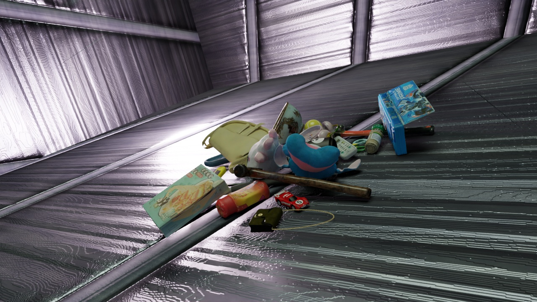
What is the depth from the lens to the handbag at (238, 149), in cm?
127.2
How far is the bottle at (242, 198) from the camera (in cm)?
95.9
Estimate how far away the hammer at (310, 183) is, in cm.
92.9
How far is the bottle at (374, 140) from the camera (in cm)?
112.7
